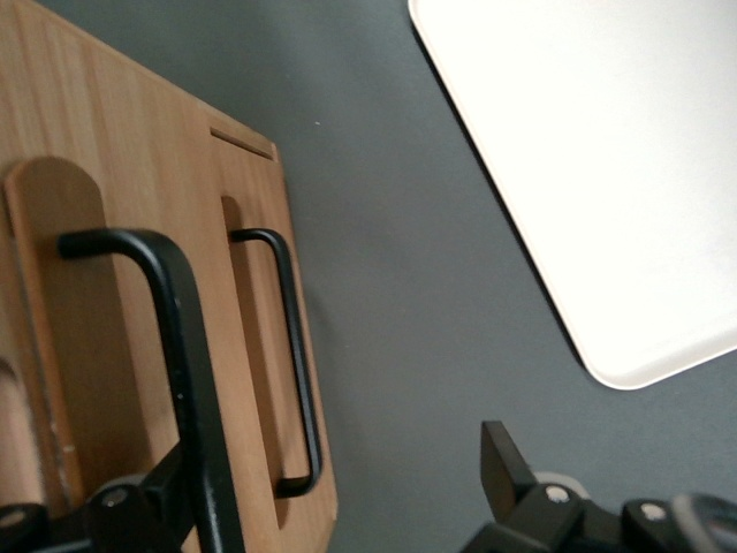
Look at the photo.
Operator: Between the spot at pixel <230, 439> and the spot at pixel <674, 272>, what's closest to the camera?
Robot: The spot at pixel <230, 439>.
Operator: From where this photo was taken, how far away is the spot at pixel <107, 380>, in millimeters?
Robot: Approximately 138 mm.
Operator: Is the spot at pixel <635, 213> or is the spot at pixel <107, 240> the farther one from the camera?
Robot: The spot at pixel <635, 213>.
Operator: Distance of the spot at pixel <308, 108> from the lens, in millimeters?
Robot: Approximately 380 mm.
